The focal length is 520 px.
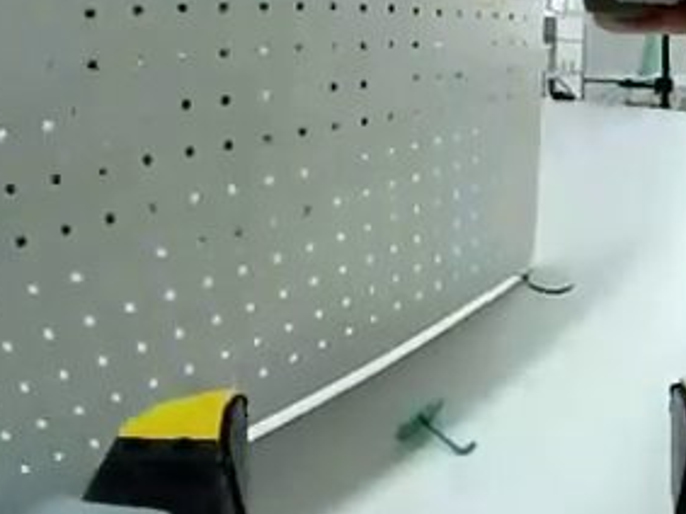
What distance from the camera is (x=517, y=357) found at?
42.0 cm

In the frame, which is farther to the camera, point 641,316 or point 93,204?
point 641,316

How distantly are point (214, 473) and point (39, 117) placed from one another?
20.3 cm

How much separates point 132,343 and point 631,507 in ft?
1.01

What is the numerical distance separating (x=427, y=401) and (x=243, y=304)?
0.528 ft

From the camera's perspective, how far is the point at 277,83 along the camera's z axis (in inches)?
11.49

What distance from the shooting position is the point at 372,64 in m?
0.33

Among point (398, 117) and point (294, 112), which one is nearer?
point (294, 112)

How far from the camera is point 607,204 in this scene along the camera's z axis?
0.75m

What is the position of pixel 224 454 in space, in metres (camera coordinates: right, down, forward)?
(-0.024, 0.039, 0.094)

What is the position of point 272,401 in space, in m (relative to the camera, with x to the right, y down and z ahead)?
(-0.053, 0.105, 0.361)

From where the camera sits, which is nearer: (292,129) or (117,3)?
(117,3)

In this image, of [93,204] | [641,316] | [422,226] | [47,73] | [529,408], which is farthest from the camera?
[641,316]

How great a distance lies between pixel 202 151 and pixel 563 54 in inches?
186.33

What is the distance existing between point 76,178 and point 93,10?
0.268 ft

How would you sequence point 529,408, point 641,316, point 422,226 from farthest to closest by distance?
point 641,316
point 422,226
point 529,408

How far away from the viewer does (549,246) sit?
2.051 feet

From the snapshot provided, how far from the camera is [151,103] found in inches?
9.76

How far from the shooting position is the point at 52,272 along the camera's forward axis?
0.784 ft

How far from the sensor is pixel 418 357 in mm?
438

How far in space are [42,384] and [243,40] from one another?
0.23m

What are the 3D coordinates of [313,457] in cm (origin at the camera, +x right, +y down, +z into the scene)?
(-2.5, 13.9, 33.9)

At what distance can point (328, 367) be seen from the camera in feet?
1.27
